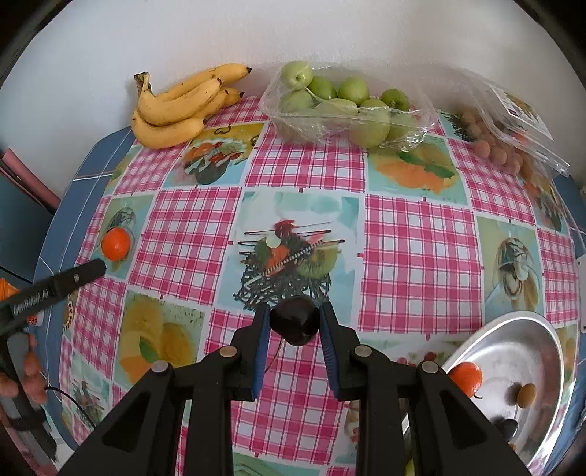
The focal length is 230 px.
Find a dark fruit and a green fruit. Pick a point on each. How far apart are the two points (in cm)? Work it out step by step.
Dark fruit: pixel (293, 318), depth ≈ 11.4 cm
Green fruit: pixel (352, 88), depth ≈ 22.3 cm
Difference in the image plane ≈ 25.4 cm
Depth difference = 22.3 − 11.4 = 10.9 cm
Distance = √(difference in the image plane² + depth difference²) = √(25.4² + 10.9²) = 27.6 cm
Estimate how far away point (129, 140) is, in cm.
34.2
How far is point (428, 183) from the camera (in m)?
0.20
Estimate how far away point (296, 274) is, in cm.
18.8
